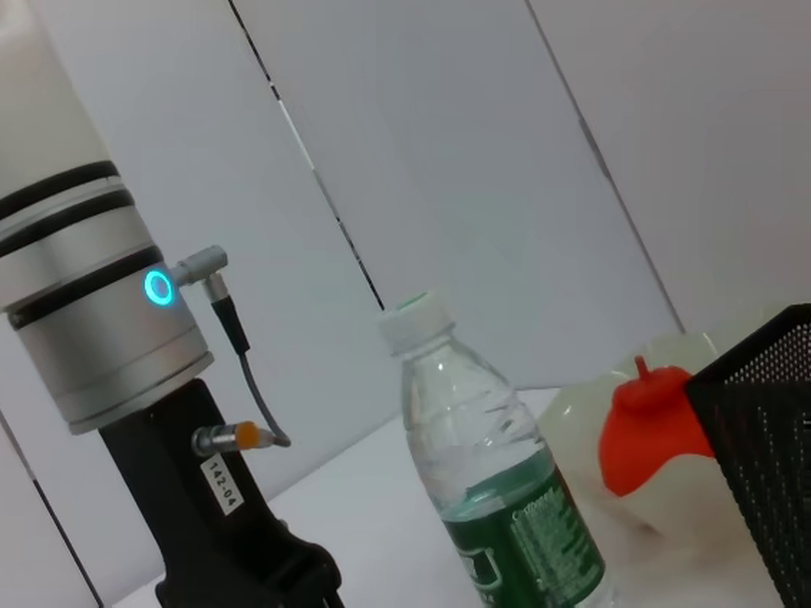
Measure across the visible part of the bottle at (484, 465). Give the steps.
True size ≈ 5.8 cm
Edges: (428, 494), (543, 437)
Apparent size = √((543 - 428)² + (494 - 437)²) = 128 px
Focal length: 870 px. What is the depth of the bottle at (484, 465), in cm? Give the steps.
Depth = focal length × true size / apparent size = 870 × 5.8 / 128 = 39.4 cm
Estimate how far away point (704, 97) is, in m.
0.547
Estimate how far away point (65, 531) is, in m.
0.826
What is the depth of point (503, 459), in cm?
38.1
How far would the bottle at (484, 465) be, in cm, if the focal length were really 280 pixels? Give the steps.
Depth = focal length × true size / apparent size = 280 × 5.8 / 128 = 12.7 cm
